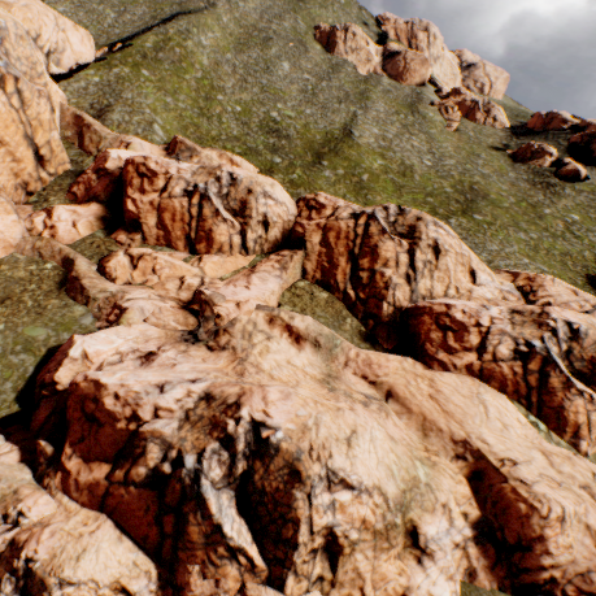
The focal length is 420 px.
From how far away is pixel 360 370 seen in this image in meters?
30.8

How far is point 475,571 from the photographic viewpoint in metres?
21.8

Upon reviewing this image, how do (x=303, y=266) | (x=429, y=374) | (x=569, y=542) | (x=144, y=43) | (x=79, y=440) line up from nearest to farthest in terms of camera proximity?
(x=79, y=440)
(x=569, y=542)
(x=429, y=374)
(x=303, y=266)
(x=144, y=43)

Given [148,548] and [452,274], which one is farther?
[452,274]

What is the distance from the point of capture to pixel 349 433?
20.6 metres

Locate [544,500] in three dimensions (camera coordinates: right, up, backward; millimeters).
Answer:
(12348, -10232, -22627)

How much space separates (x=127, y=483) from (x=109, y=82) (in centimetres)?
5572

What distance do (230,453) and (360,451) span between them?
20.0 feet

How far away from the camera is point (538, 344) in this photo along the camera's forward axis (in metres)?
31.4

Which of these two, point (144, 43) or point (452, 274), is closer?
point (452, 274)

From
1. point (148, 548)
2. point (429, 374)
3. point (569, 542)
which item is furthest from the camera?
point (429, 374)

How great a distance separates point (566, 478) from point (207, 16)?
3398 inches

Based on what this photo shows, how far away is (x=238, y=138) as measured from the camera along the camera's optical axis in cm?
5900

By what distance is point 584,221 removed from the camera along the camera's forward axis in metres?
58.6

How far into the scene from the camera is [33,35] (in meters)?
47.4

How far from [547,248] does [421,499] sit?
137 feet

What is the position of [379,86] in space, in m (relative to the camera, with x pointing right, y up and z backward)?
(15.03, 39.89, -79.36)

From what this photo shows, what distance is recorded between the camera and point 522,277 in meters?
43.1

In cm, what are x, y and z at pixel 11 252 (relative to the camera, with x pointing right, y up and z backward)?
(-2476, 394, -3343)

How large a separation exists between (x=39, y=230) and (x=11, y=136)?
339 inches

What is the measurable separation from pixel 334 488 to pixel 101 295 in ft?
74.1

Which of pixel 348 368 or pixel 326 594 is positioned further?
pixel 348 368

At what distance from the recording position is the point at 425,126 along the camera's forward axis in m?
72.9
